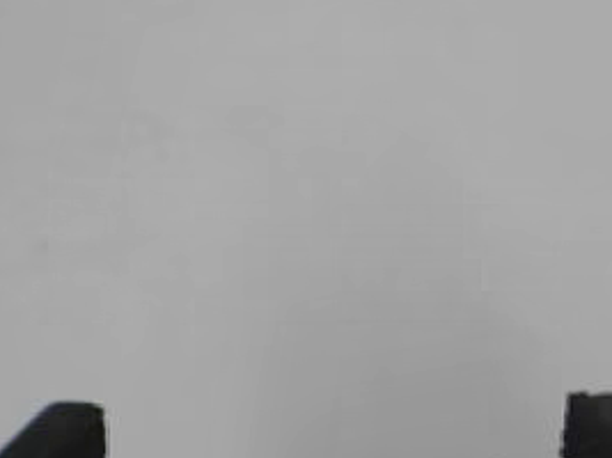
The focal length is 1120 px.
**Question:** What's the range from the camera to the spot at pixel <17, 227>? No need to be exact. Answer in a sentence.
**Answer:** The spot at pixel <17, 227> sits about 457 millimetres away.

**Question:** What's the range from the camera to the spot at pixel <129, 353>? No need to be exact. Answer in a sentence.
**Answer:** The spot at pixel <129, 353> sits about 415 millimetres away.

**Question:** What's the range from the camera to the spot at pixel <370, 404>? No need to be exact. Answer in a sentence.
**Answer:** The spot at pixel <370, 404> sits about 393 millimetres away.

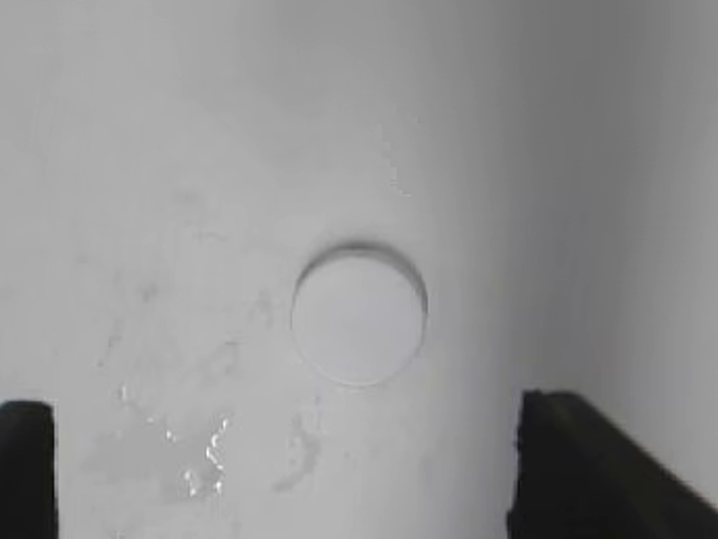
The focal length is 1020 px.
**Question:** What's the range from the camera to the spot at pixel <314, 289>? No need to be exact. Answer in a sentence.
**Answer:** The spot at pixel <314, 289> sits about 295 millimetres away.

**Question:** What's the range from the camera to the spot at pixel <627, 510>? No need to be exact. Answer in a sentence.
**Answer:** The spot at pixel <627, 510> sits about 93 millimetres away.

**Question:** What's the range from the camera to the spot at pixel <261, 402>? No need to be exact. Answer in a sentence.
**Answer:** The spot at pixel <261, 402> sits about 309 millimetres away.

